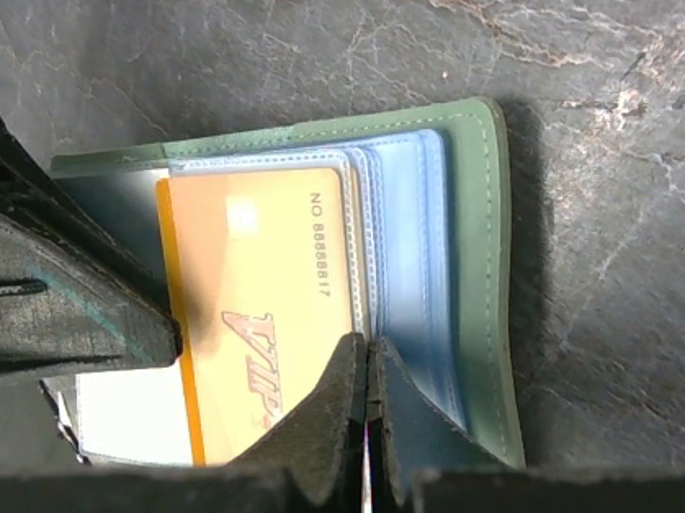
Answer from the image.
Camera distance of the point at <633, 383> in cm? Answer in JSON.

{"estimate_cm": 11.9}

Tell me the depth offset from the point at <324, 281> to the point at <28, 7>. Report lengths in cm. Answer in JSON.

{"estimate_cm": 10.6}

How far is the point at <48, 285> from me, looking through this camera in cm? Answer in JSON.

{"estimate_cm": 16.2}

